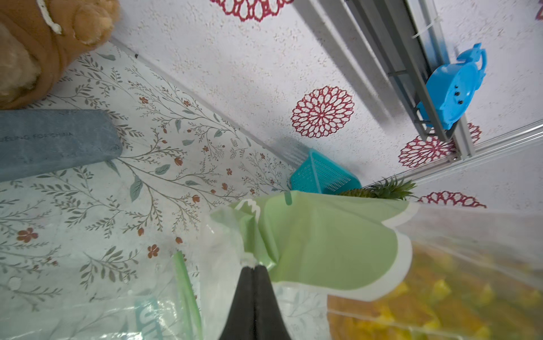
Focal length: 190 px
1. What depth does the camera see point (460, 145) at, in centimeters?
~56.9 cm
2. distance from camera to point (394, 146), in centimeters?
~60.6 cm
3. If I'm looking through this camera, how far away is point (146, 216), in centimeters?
~29.0 cm
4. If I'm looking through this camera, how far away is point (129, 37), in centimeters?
~40.3 cm
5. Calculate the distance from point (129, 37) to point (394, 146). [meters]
~0.764 m
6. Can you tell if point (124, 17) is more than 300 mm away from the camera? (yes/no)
yes
